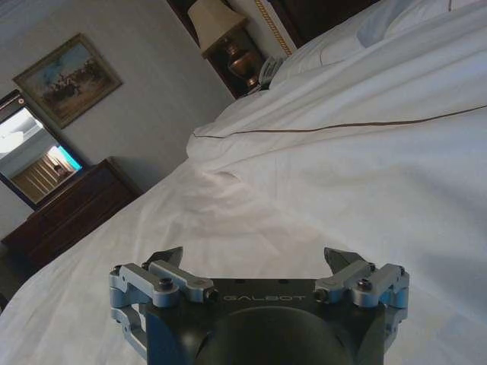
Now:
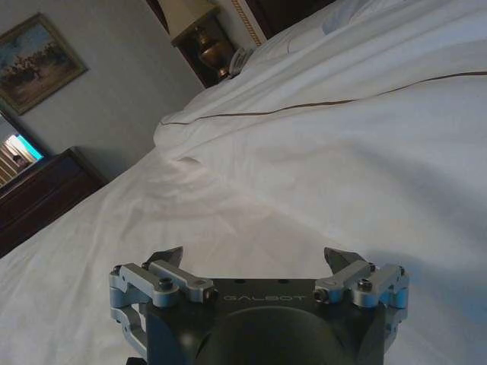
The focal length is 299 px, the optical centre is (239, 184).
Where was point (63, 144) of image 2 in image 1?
[100, 155]
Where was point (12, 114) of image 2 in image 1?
[54, 127]
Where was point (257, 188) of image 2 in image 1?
[303, 210]
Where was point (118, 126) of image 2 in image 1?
[150, 137]
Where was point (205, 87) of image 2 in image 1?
[235, 97]
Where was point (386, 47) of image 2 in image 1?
[441, 63]
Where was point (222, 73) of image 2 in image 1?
[251, 82]
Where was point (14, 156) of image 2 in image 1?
[55, 166]
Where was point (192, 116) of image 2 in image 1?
[227, 130]
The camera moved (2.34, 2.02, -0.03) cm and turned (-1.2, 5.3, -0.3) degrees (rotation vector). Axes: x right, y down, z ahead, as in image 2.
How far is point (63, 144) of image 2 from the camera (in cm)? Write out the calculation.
In image 1: (100, 155)
Lens distortion: small
With the camera's turn undone = (100, 155) rotated by (1.2, -5.3, 0.3) degrees = (65, 146)
Disparity in x = 65 - 63 = 2 px, too small to triangulate
Depth ~ 300.4 cm
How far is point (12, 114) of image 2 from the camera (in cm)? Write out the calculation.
In image 1: (54, 127)
Lens distortion: small
With the camera's turn undone = (54, 127) rotated by (1.2, -5.3, 0.3) degrees = (13, 115)
Disparity in x = 13 - 12 = 1 px, too small to triangulate
Depth ~ 279.6 cm
